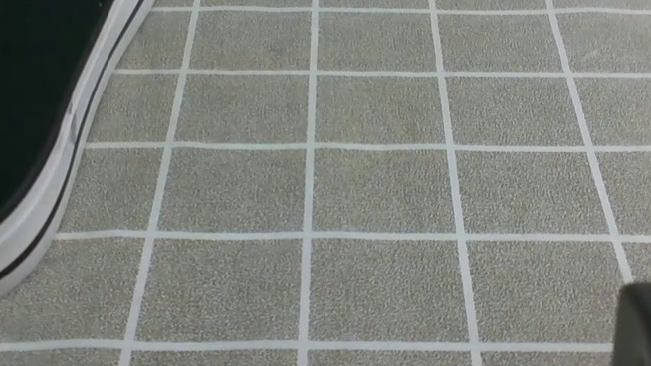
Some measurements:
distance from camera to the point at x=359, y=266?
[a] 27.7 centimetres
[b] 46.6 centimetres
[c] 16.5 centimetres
a
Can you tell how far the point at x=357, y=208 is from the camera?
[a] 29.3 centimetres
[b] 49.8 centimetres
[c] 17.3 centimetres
a
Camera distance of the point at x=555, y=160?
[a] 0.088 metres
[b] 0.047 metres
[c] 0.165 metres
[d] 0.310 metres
d
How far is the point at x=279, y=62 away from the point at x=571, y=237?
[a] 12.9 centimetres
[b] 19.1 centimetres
a
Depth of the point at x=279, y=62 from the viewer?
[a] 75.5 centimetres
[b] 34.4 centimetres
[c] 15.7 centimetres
b
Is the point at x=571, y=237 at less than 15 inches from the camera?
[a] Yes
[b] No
a
